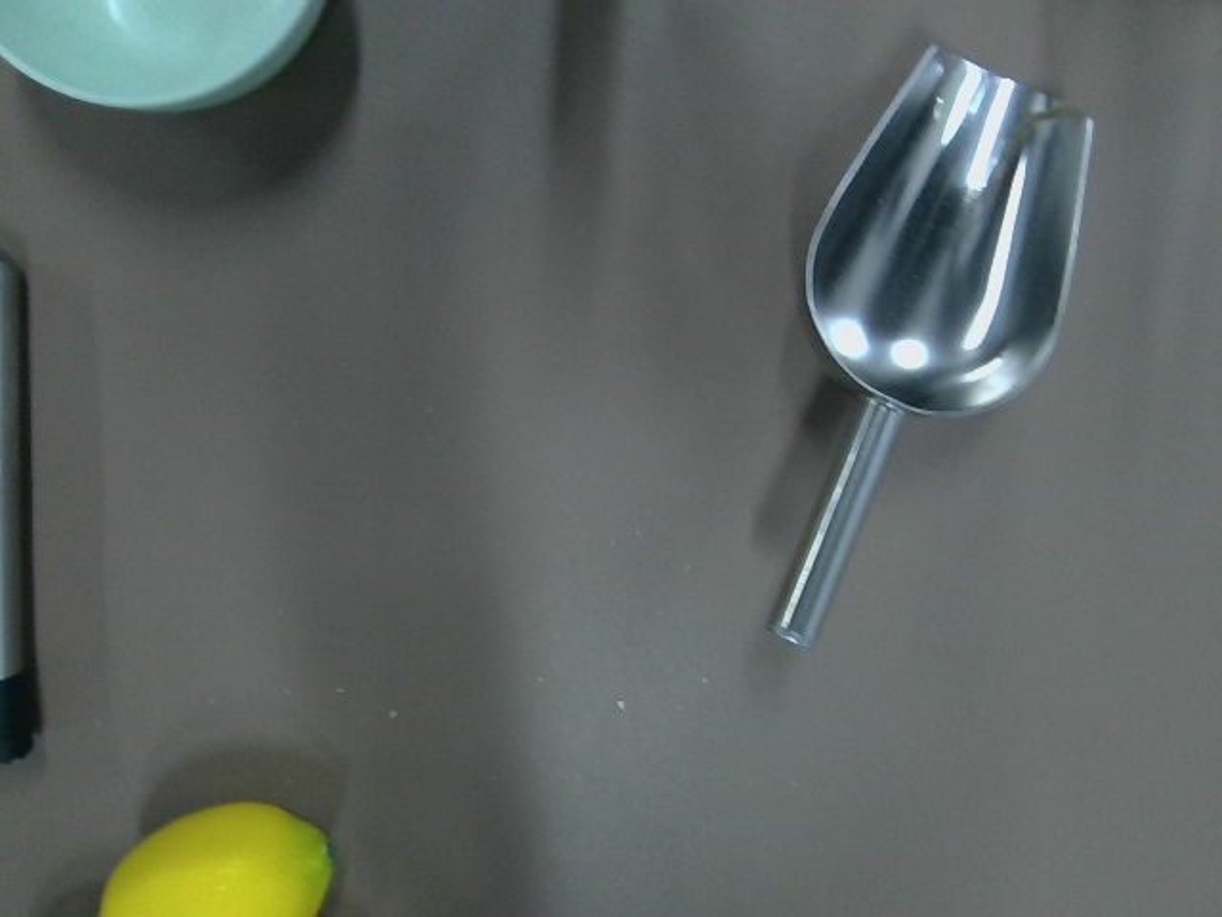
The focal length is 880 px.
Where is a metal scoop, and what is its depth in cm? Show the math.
Position in the image: (944, 243)
Edge pixels: (819, 334), (1023, 385)
Size in the image = √((1023 - 819)² + (385 - 334)²) = 210 px
True size ≈ 7.9 cm
Depth = focal length · true size / size in the image = 880 · 7.9 / 210 = 33.1 cm
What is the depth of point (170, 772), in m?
0.383
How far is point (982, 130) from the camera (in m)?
0.346
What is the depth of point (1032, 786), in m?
0.395
